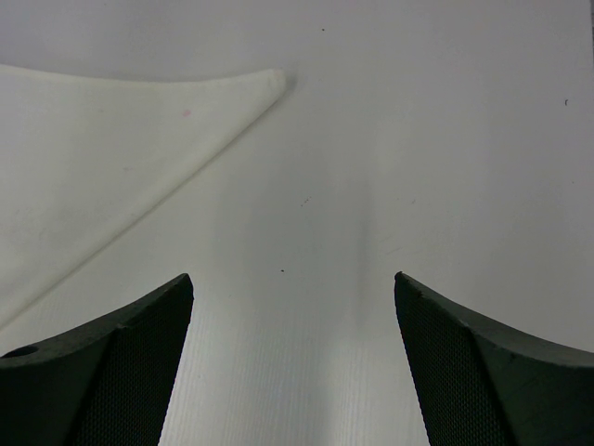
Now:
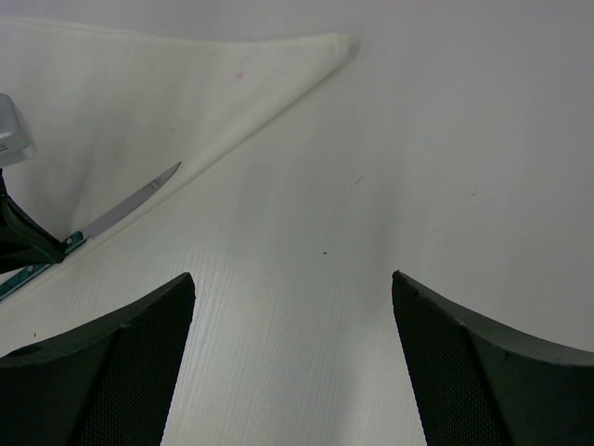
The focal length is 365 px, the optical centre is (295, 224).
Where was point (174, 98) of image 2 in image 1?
[124, 139]
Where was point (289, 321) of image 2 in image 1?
[254, 342]
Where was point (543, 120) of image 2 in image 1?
[464, 131]
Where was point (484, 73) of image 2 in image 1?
[409, 94]
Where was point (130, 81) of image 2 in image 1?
[79, 125]
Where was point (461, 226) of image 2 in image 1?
[405, 232]
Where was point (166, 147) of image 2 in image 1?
[120, 185]
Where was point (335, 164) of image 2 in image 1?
[284, 187]
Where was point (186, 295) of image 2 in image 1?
on the gripper
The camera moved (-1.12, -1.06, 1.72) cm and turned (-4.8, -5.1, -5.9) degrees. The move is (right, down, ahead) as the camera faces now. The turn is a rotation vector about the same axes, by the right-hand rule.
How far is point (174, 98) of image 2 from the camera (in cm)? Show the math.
In image 1: (124, 139)
Lens distortion: small
Without the rotation = (124, 139) rotated by (4.8, 5.1, 5.9) degrees = (169, 94)
Shift in x = 169 - 174 = -5 px, too small to triangulate
Depth ≈ 36.9 cm
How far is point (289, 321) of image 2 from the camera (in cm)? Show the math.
In image 1: (254, 342)
Lens distortion: small
Without the rotation = (254, 342) rotated by (4.8, 5.1, 5.9) degrees = (277, 305)
Shift in y = 305 - 321 = -16 px
Pixels from centre = 305 - 224 = 81 px
Depth = (focal length · move down - pixels from centre · move ahead) / shift = (365 · (-1.06) - 81 · 1.72) / (-16) = (-386.9 - 139.32) / (-16) = -526.22 / (-16) = 32.9 cm
